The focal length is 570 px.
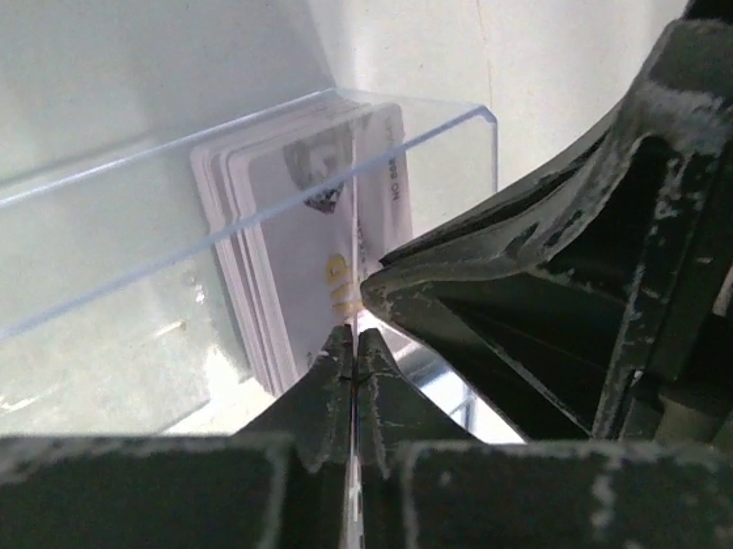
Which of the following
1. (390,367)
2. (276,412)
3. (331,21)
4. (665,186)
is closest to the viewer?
(665,186)

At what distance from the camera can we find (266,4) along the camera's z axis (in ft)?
0.52

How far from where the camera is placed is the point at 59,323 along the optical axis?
150 mm

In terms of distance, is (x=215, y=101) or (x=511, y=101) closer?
(x=215, y=101)

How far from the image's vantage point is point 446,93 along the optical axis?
22.1 cm

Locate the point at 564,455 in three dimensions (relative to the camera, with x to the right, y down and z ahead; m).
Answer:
(0.012, 0.011, 0.033)

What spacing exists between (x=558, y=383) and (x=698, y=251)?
2.39 inches

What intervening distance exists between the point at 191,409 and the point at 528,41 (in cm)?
20.3

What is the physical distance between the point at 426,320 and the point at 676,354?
2.83 inches

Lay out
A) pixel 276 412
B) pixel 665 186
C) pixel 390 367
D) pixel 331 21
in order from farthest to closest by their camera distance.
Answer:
pixel 331 21, pixel 390 367, pixel 276 412, pixel 665 186

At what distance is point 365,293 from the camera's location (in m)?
0.16

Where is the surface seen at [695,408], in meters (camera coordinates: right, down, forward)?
(0.053, 0.021, 0.090)

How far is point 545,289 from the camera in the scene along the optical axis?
0.11 m

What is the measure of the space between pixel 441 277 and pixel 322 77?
8.7cm

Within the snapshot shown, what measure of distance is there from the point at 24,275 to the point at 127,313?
30 millimetres

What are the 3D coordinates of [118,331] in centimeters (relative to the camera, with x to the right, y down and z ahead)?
(-7.1, 1.6, 16.1)

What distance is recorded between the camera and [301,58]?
6.79 inches

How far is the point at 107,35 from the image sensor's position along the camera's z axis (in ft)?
0.44

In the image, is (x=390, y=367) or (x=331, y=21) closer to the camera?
(x=390, y=367)

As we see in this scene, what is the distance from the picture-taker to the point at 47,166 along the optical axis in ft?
0.44

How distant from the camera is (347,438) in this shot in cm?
7.8

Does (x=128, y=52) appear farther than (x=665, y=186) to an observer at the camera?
Yes

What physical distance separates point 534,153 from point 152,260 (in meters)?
0.19
